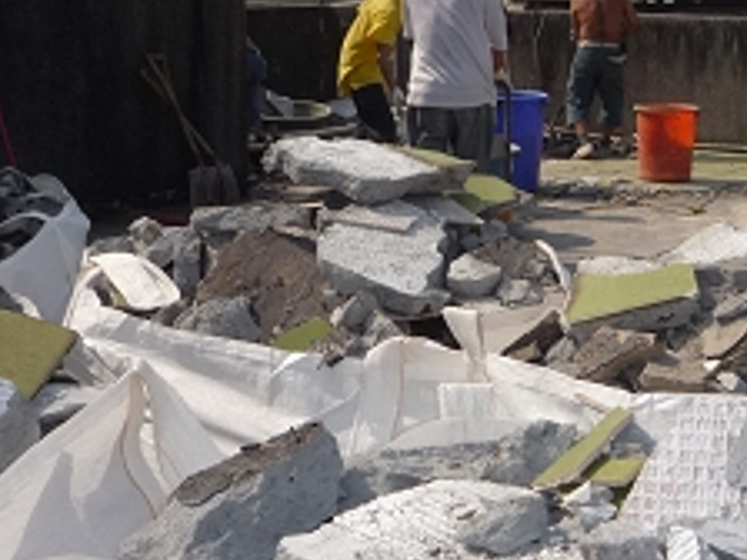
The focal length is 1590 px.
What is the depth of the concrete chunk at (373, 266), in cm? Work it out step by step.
Edges: (316, 259), (445, 259)
True span ≈ 25.6 cm
Span in the image = 445 − 316 = 129 px
Depth = focal length × true span / span in the image = 1590 × 25.6 / 129 = 315.5 cm
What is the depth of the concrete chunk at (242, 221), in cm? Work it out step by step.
Edges: (189, 222), (312, 224)
True span ≈ 27.9 cm
Span in the image = √((312 − 189)² + (224 − 222)²) = 123 px
Depth = focal length × true span / span in the image = 1590 × 27.9 / 123 = 360.7 cm
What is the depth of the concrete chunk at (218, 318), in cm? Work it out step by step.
Edges: (176, 320), (261, 332)
True span ≈ 16.4 cm
Span in the image = √((261 − 176)² + (332 − 320)²) = 86 px
Depth = focal length × true span / span in the image = 1590 × 16.4 / 86 = 303.2 cm
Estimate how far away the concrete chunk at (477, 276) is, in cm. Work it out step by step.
Edges: (445, 276), (503, 276)
True span ≈ 11.9 cm
Span in the image = 503 − 445 = 58 px
Depth = focal length × true span / span in the image = 1590 × 11.9 / 58 = 326.2 cm
